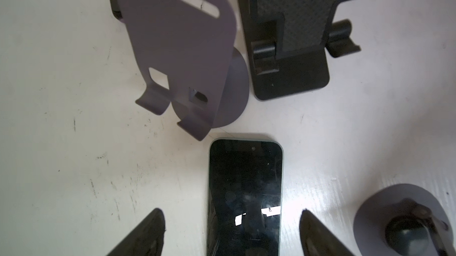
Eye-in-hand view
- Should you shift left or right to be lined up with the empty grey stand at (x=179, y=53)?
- That's left.
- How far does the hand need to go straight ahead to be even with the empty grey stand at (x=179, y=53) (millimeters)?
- Approximately 29 mm.
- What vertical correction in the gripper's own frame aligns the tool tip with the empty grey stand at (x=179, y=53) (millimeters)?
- The gripper should go 80 mm up.
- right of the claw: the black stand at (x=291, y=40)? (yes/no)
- Yes.
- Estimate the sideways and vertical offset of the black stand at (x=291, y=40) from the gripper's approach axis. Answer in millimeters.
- It's 40 mm right and 84 mm up.
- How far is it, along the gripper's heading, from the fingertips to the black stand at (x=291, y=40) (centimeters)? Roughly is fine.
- 6 cm along the approach axis.
